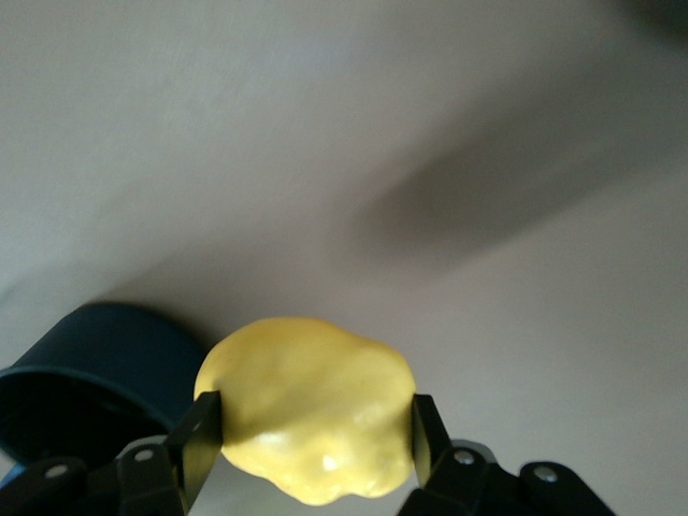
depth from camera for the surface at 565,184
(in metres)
Looks like 0.265 metres.
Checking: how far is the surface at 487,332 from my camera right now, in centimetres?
I'd say 33.1 centimetres.
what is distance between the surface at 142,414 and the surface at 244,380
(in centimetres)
Around 36.4 centimetres.
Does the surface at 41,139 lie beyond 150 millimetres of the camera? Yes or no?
Yes.
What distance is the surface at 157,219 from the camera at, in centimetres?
Approximately 31.0 centimetres.
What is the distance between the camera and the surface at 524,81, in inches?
Estimated at 9.4 inches.
